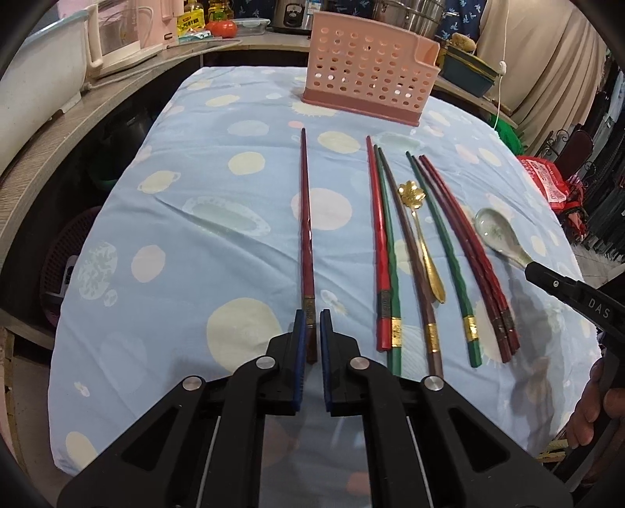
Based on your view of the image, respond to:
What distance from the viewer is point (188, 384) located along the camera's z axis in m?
0.061

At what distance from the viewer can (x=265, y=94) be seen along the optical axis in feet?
0.988

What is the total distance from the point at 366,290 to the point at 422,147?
0.742 ft

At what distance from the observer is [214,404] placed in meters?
0.061

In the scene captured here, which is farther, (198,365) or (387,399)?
(198,365)

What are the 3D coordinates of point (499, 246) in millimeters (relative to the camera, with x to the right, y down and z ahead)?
(193, -7, 193)

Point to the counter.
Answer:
(116, 93)

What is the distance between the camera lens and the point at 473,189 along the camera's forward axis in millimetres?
239

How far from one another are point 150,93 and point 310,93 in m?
0.411

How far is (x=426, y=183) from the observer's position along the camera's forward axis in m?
0.229

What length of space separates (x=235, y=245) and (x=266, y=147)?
0.121 m

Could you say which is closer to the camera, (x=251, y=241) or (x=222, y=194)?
(x=251, y=241)

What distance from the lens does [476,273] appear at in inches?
6.78

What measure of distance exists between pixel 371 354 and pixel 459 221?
16.0 centimetres

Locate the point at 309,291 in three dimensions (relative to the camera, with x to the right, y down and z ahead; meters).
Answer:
(-0.002, 0.023, 0.146)

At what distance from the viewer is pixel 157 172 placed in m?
0.190

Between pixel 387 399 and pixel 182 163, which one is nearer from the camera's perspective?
pixel 387 399

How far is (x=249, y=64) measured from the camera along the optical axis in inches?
20.56
